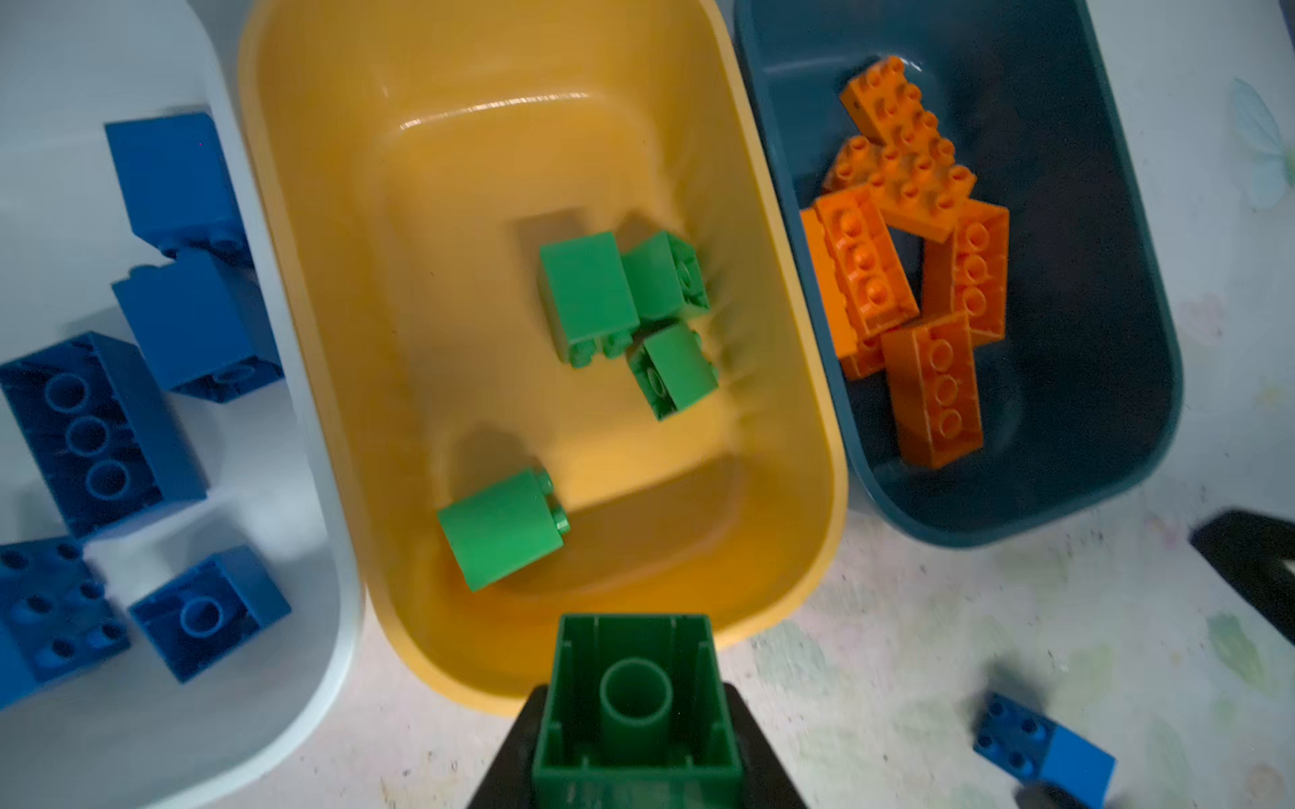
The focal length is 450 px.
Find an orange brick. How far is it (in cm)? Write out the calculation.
Position in the image: (928, 349)
Endpoints: (923, 321), (946, 464)
Apparent size = √((946 - 923)² + (464 - 321)²) = 145 px
True size ≈ 6.5 cm
Distance = focal length · true size / apparent size = 450 · 6.5 / 145 = 20.2 cm
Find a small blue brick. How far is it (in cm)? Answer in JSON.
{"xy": [191, 305], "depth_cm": 15.7}
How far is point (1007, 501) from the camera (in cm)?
19.2
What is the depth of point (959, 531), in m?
0.173
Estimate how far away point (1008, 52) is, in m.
0.213
